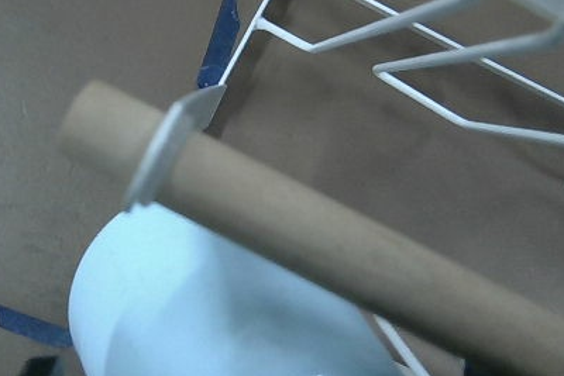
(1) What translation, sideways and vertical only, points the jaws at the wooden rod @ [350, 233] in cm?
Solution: 1.1 cm to the right, then 4.7 cm up.
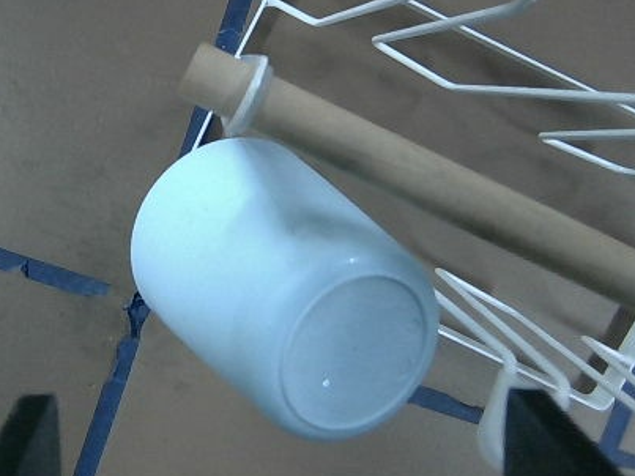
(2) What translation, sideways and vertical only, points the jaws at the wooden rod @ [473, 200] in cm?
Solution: 4.5 cm to the right, then 4.5 cm up.
